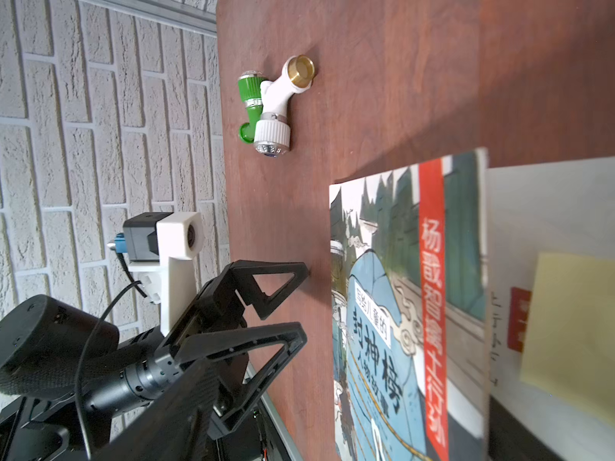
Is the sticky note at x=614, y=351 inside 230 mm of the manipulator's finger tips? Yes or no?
yes
